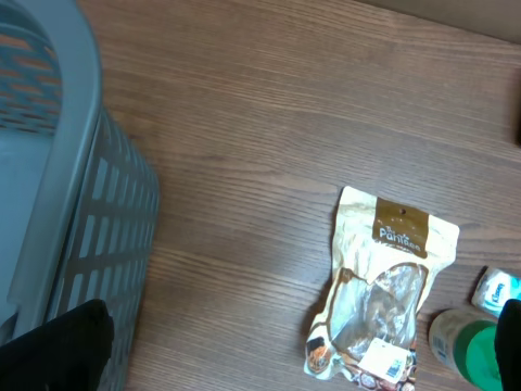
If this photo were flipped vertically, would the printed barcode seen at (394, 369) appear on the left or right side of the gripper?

right

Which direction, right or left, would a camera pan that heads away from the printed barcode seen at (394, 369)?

left

